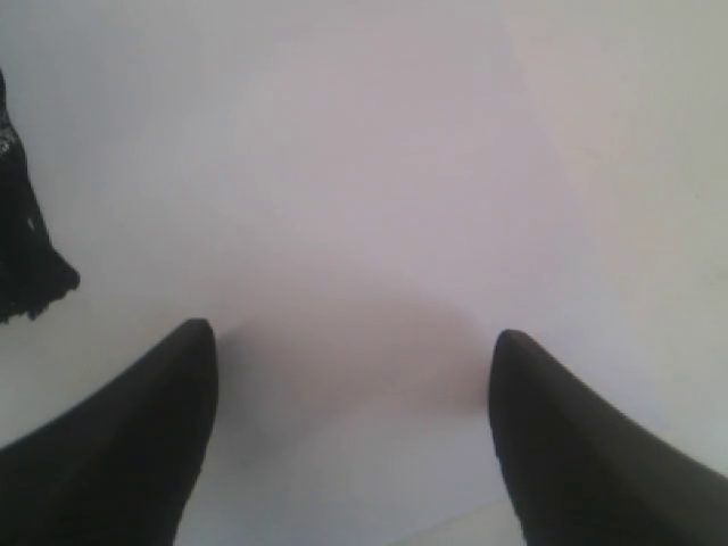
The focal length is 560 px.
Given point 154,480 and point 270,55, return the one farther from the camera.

point 270,55

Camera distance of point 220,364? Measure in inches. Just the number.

5.1

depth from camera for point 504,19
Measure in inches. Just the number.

5.6

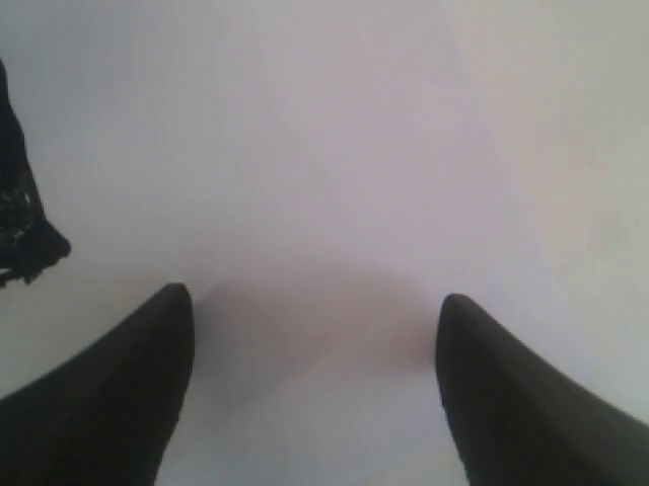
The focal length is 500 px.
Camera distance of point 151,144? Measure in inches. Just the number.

5.3

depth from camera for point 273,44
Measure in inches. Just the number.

5.6

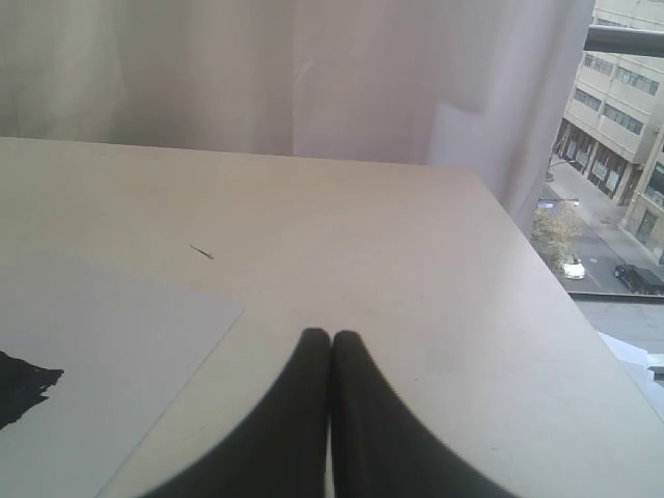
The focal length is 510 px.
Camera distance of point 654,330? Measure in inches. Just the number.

65.3

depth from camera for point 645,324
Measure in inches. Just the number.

66.2

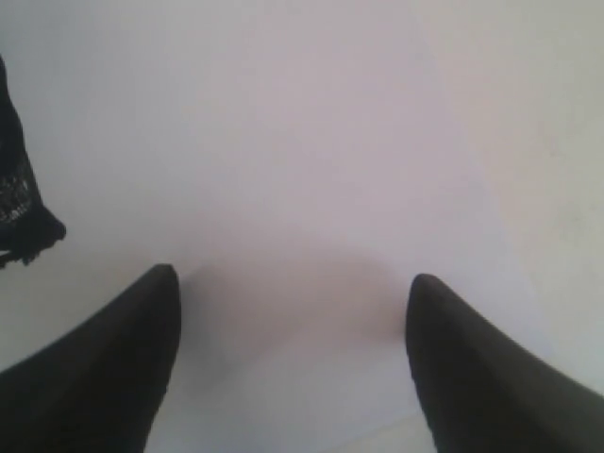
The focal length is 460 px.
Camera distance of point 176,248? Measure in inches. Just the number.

5.2

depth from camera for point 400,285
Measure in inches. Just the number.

5.2

